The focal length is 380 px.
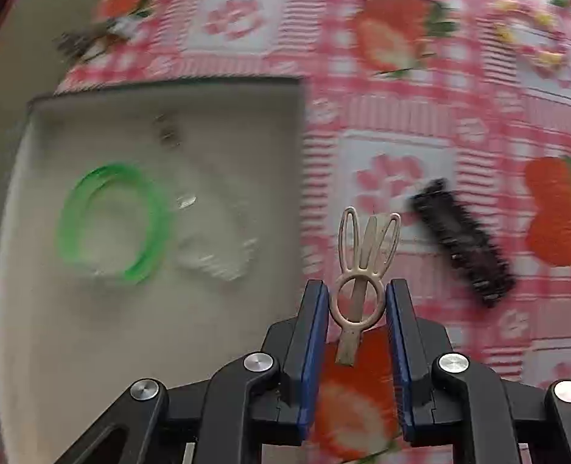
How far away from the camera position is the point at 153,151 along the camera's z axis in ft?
0.745

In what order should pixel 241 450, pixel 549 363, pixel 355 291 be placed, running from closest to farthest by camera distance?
pixel 241 450 < pixel 355 291 < pixel 549 363

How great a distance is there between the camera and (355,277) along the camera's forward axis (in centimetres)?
12.8

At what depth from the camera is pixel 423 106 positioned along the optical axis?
21.9 cm

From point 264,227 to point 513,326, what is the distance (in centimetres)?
15.6

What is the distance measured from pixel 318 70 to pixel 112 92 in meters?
0.137

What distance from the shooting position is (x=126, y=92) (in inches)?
8.44

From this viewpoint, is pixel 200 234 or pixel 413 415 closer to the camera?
pixel 413 415

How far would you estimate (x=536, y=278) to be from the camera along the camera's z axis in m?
0.189

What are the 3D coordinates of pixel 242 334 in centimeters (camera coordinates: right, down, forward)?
(-2.5, 5.6, 19.9)

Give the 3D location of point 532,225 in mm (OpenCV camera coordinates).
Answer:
(151, -1, 195)

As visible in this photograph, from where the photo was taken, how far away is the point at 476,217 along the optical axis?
0.201m

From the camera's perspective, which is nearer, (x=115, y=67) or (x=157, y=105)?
(x=157, y=105)

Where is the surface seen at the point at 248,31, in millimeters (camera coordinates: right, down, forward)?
(-32, -143, 246)

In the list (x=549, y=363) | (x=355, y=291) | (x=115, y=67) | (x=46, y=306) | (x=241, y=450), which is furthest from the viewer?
(x=115, y=67)

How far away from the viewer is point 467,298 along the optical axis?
19.3 centimetres

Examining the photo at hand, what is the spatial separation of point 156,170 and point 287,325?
0.159 metres

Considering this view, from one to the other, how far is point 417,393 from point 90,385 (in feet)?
0.691

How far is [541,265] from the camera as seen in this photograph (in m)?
0.190

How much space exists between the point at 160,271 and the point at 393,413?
0.502 feet

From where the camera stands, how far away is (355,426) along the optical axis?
0.618 feet

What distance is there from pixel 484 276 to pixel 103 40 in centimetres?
33.6

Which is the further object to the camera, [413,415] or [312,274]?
[312,274]
